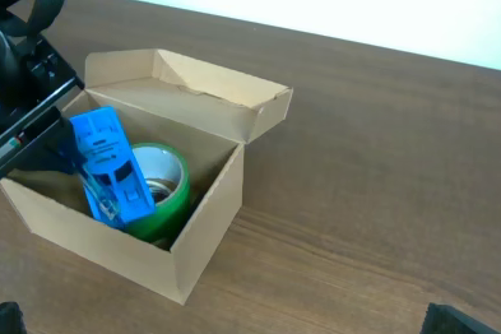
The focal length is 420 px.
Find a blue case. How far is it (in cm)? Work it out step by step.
Location: (119, 194)
Endpoints: (85, 177), (134, 157)
Span in the image = √((134 − 85)² + (177 − 157)²) = 53 px
True span ≈ 4.7 cm
Depth = focal length × true span ÷ span in the image = 420 × 4.7 ÷ 53 = 37.2 cm
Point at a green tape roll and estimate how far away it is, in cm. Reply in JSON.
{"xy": [163, 166], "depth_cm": 43.1}
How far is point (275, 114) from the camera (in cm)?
45.7
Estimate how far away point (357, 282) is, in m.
0.413
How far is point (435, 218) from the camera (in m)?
0.463
